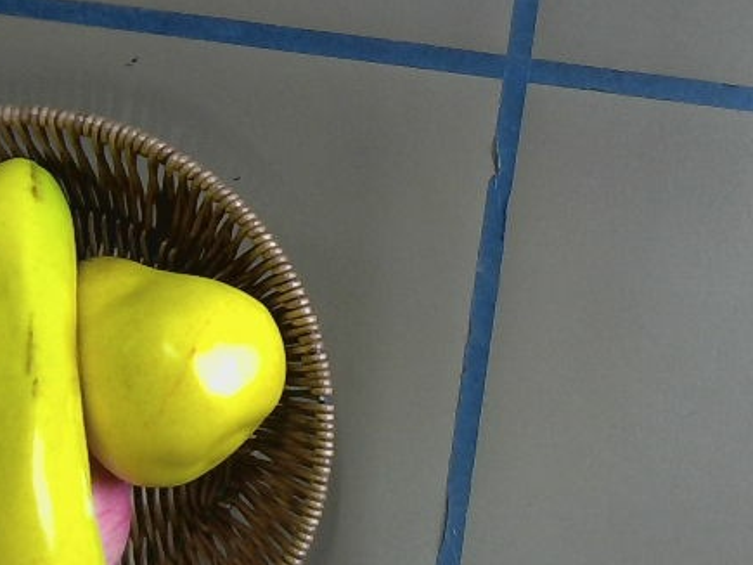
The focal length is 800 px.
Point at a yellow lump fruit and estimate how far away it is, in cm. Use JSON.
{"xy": [173, 368], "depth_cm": 25.9}
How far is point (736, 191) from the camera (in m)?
0.333
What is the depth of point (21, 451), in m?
0.234
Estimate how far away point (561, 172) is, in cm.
33.3
